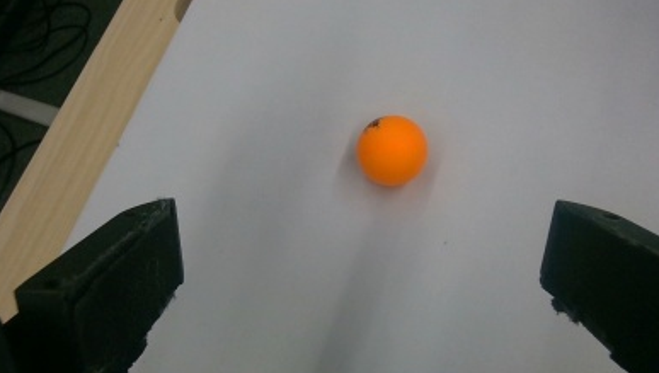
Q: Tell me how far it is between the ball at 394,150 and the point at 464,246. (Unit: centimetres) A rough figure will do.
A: ~7 cm
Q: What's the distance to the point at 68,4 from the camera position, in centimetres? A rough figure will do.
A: ~137 cm
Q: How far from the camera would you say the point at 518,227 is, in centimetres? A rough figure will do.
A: ~21 cm
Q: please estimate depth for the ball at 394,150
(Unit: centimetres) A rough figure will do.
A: ~20 cm
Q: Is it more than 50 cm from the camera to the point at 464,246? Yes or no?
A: no
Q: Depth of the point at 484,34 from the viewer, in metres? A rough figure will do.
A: ~0.25 m
